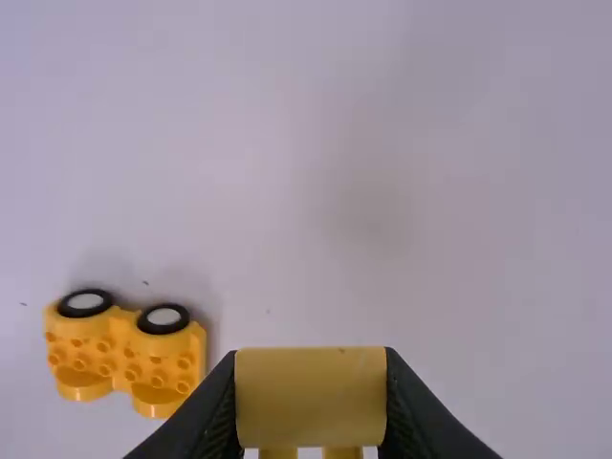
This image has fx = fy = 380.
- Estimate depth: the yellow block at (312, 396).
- About 3.1in.
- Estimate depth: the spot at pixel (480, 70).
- About 6.5in.
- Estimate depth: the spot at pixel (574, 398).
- About 8.2in.
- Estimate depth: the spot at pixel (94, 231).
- About 8.6in.
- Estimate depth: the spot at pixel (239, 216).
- About 8.0in.
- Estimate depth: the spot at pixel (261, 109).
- About 7.2in.
